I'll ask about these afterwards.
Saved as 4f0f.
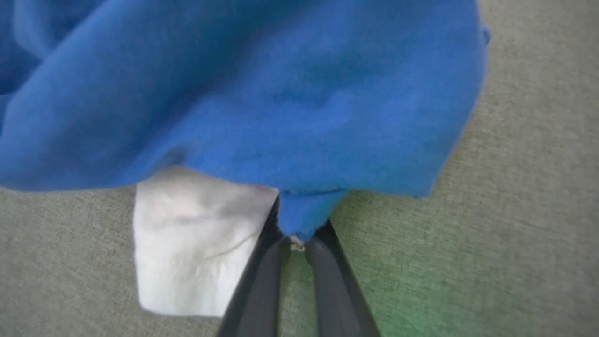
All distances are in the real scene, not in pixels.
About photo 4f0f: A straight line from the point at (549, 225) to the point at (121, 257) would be 191 mm long.
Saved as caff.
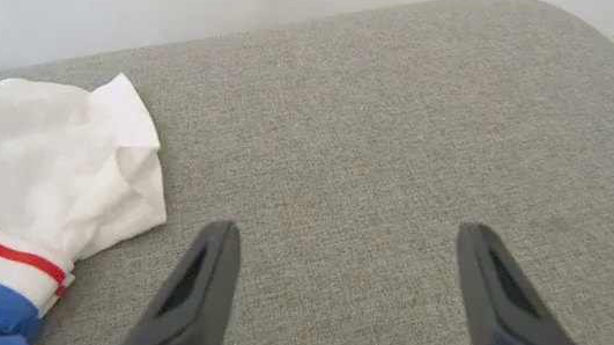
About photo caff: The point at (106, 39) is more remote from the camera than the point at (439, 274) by 290 mm.
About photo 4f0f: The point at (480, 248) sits 94 mm from the camera.
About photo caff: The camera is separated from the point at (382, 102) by 312 mm.
